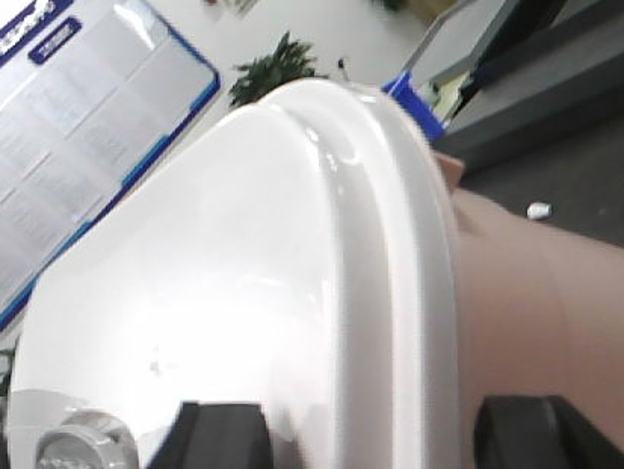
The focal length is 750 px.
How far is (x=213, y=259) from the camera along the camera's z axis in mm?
176

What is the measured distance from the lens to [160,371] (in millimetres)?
178

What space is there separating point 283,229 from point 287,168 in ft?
0.044

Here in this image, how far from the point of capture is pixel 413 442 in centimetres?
11.8

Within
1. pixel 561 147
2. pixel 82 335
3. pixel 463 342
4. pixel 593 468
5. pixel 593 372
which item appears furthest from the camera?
pixel 561 147

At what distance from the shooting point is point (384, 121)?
153 millimetres

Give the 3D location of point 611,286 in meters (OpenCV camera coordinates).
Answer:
(0.078, 0.014, 0.190)

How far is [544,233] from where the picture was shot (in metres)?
0.186

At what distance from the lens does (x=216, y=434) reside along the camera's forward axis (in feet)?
0.335

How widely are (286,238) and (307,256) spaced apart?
0.011 metres

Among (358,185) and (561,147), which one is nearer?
(358,185)

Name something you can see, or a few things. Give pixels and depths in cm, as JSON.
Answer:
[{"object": "bin", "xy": [591, 353], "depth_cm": 17.1}]

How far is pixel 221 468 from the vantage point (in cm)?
9.6

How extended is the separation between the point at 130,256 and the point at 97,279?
0.066ft

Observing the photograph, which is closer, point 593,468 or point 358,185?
point 593,468

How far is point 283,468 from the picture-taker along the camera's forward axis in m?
0.125

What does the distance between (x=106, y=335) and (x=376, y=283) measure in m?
0.103

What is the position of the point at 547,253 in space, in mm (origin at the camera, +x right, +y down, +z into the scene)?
(56, 4, 174)
